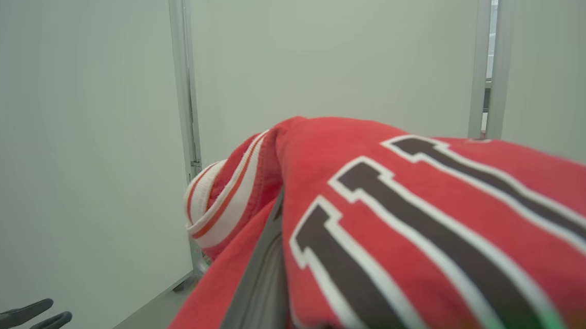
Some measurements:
What is the depth separation between the point at [352, 98] and the point at [196, 57], the farther of the two? Use m. Round it. Just the number. Answer: 0.18
What is the depth separation between the point at [24, 72] and the point at [568, 139], the farther of the two? Use m. Round it. Just the number. Answer: 0.10
What is the depth separation between the point at [124, 33] and the point at [198, 102], the farther of the two? Use m. Round it. Just the number. Answer: 0.32
